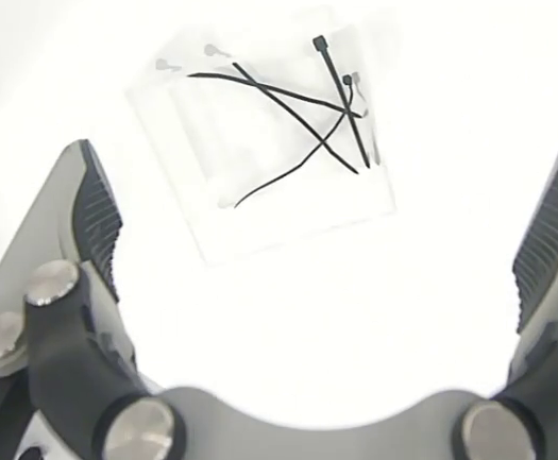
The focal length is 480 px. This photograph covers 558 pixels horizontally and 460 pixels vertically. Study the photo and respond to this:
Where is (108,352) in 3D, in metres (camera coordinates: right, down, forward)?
(-0.026, 0.017, 0.084)

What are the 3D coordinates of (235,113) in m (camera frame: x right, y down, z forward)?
(-0.022, -0.061, 0.240)

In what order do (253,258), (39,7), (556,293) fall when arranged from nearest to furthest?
(556,293)
(39,7)
(253,258)

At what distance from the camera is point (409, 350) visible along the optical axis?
34.9 centimetres

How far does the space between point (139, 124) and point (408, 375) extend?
25.6cm

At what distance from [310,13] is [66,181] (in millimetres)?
149

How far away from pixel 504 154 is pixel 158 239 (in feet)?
0.667

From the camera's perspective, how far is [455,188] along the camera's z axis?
26.9 centimetres

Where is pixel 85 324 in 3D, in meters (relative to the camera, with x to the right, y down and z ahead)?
(-0.030, 0.013, 0.085)

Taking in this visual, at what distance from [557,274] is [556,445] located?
0.090 ft

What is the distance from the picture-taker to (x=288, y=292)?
0.316 meters

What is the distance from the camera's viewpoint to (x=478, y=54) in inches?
8.64

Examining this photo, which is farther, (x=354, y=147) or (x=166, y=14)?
(x=354, y=147)

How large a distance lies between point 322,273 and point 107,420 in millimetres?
239

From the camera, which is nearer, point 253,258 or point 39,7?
point 39,7

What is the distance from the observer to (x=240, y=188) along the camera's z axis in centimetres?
26.8

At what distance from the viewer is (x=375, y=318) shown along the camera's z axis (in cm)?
33.1

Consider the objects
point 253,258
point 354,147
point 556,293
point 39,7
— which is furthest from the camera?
point 253,258

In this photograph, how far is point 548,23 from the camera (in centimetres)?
20.9

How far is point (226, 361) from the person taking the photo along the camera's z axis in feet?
1.158

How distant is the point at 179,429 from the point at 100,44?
201 millimetres

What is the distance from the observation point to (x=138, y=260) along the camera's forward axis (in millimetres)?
299

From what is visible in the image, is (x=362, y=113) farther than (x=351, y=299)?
No
